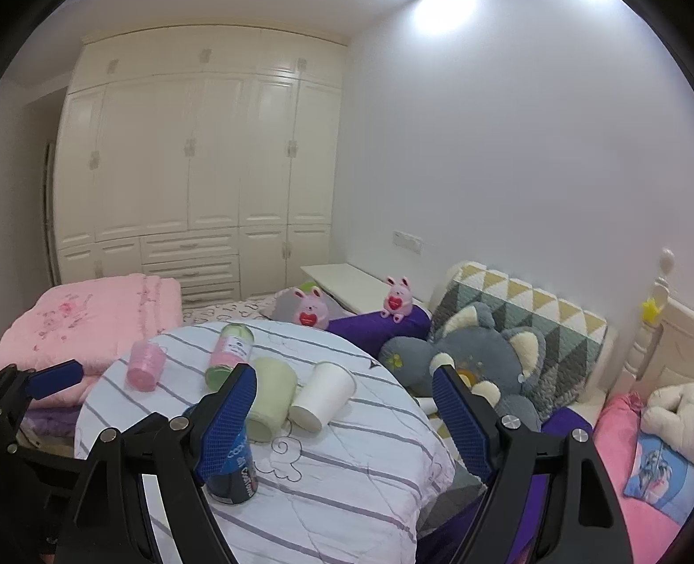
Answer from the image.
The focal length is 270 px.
Operator: Which of the white cup seen at (323,397) and the blue cup seen at (233,471) is the camera farther from? Reply in plain English.
Robot: The white cup is further away.
Operator: Which of the spot at pixel (337,161) and the spot at pixel (341,305) is the camera farther from? Reply in plain English.
Robot: The spot at pixel (337,161) is further away.
Operator: Which of the spot at pixel (329,195) and the spot at pixel (223,241) is the camera farther from? Reply in plain English.
Robot: The spot at pixel (329,195) is further away.
Operator: Between the spot at pixel (337,161) and the blue cup seen at (233,471), how far is it? Measure in cm. Reply in plain English.
Robot: Estimated: 226 cm.
Operator: How far is the spot at pixel (330,147) from me, looking through this camera? Measure in cm. Reply in plain English.
Robot: It's about 208 cm away.
Operator: does the spot at pixel (272,223) exceed 300 cm in distance from the camera
(Y/N)
Robot: N
Operator: How far does the camera sit from the spot at pixel (315,84)? Measure in cm. Reply in plain English.
Robot: 182 cm from the camera.
Operator: How far is it from the white cup seen at (323,397) over to the spot at pixel (223,241)? Measure in cm. Reply in plain English.
Robot: approx 187 cm
